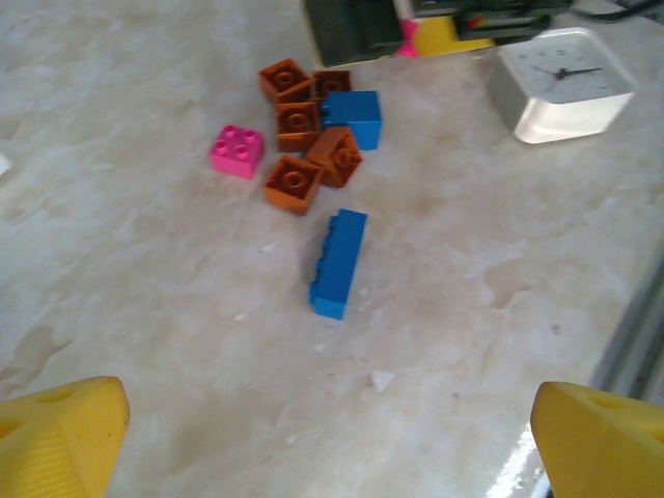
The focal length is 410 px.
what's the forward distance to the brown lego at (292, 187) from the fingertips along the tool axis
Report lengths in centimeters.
approximately 20.4 cm

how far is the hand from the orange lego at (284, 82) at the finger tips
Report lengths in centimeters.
approximately 30.0 cm

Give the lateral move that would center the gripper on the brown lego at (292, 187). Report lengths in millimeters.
left: 25 mm

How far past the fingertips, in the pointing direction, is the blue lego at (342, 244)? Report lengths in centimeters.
approximately 16.0 cm

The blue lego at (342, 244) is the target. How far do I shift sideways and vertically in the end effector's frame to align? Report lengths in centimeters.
right: 0.9 cm; down: 3.5 cm

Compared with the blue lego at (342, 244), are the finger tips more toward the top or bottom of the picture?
bottom

